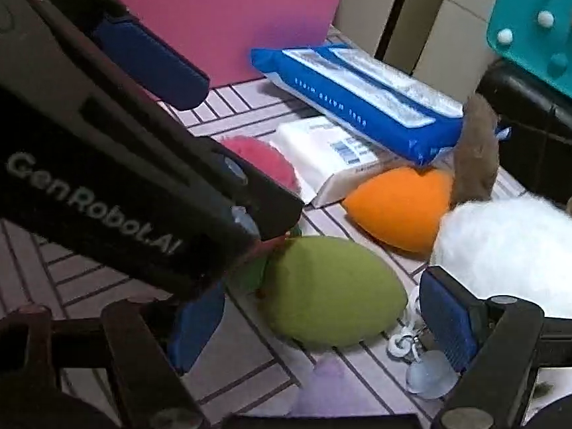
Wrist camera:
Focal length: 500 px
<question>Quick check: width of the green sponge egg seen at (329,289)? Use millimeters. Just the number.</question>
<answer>50</answer>
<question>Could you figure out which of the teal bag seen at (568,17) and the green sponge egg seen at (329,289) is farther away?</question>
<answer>teal bag</answer>
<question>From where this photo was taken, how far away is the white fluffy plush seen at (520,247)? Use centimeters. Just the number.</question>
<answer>15.1</answer>
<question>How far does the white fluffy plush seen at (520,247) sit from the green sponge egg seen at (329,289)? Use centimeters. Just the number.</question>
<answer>6.5</answer>
